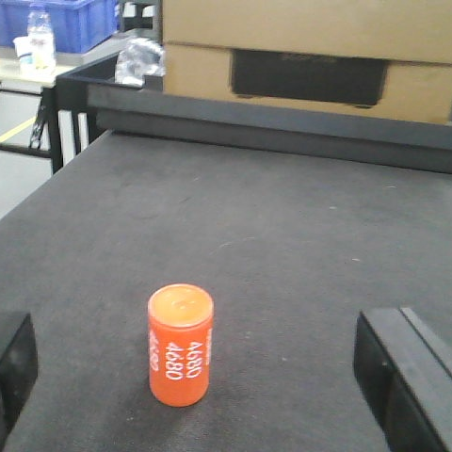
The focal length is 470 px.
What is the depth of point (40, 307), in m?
0.44
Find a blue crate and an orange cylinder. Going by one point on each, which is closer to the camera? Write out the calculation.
Blue crate: at (83, 23), depth ~ 137.2 cm
Orange cylinder: at (181, 308), depth ~ 32.5 cm
Comparison: 32.5 < 137.2
Closer: orange cylinder
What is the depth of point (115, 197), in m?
0.63
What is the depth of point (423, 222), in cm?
60.4
